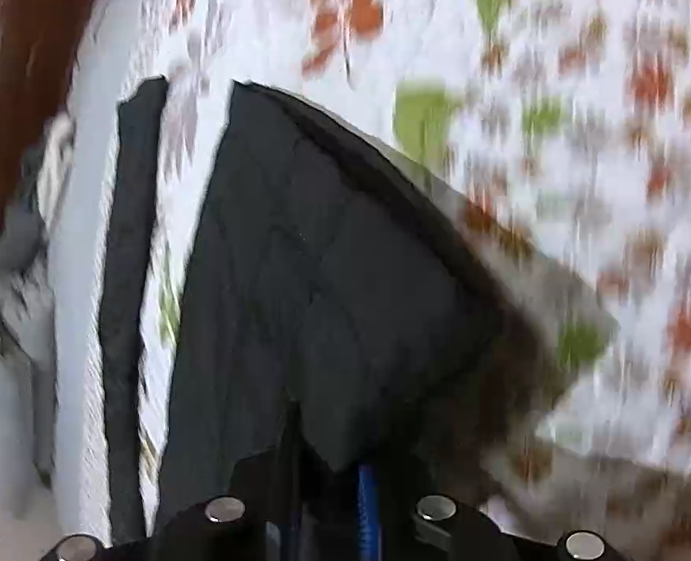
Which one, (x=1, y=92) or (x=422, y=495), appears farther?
(x=1, y=92)

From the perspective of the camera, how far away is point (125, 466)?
17.47 inches

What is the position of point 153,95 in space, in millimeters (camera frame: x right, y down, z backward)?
(-179, -176, -409)

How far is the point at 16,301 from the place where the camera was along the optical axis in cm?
131.3

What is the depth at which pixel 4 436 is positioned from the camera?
1.185 meters

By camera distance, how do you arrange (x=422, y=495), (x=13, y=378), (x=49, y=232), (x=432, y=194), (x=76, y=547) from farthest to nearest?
(x=49, y=232)
(x=13, y=378)
(x=432, y=194)
(x=422, y=495)
(x=76, y=547)

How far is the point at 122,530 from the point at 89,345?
42.1cm

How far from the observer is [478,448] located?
5.37 inches

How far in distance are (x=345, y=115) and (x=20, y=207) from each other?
1.621 m

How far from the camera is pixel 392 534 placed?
0.074 meters

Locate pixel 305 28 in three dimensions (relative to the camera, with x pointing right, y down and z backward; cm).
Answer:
(-1.9, -12.6, -21.7)

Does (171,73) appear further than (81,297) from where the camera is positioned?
No

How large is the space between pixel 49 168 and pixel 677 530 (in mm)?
1517

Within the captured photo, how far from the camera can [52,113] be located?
1579mm

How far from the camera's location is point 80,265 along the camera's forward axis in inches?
35.39

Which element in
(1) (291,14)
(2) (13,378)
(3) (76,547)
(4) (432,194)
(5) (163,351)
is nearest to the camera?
(3) (76,547)

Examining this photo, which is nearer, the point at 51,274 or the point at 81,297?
the point at 81,297

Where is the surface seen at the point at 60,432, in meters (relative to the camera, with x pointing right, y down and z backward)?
(-0.845, 0.452, -1.210)

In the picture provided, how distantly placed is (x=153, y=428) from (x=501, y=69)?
1.288ft

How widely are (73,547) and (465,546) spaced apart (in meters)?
0.063

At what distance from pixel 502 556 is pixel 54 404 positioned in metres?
1.587

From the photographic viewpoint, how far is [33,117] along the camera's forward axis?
61.07 inches

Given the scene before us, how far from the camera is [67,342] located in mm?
1052
